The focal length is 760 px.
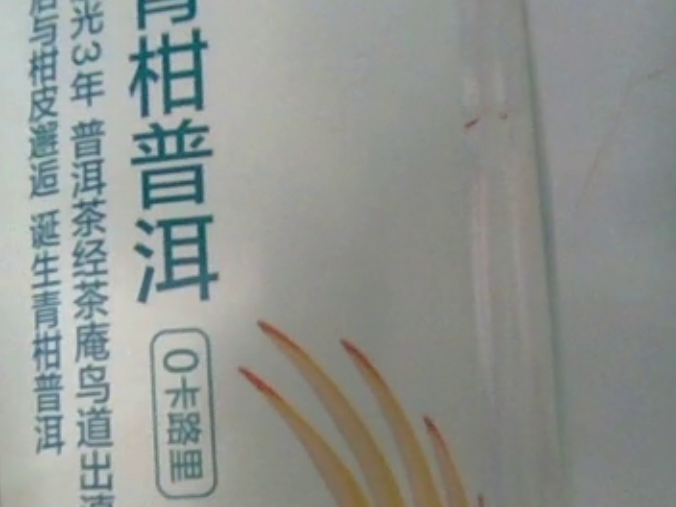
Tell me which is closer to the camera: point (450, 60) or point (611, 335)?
point (450, 60)

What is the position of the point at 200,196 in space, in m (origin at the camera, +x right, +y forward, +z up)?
(-0.012, 0.064, 0.005)

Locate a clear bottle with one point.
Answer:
(269, 285)

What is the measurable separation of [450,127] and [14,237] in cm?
4.1

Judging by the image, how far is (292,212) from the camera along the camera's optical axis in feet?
0.208

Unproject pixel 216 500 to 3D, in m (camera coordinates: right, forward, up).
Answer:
(-0.010, 0.060, -0.020)

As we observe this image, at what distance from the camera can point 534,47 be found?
0.309m

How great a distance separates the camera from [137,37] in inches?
2.62

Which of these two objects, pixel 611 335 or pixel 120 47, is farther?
pixel 611 335

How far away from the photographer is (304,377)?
0.061 meters

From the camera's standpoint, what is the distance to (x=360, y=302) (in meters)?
0.063

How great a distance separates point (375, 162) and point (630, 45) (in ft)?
0.864

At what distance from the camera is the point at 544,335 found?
28.3 cm

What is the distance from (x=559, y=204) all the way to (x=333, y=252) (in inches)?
9.83

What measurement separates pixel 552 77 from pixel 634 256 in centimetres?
7.7

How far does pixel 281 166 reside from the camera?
2.52 inches

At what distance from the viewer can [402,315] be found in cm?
6.4

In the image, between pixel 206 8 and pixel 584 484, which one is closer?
pixel 206 8
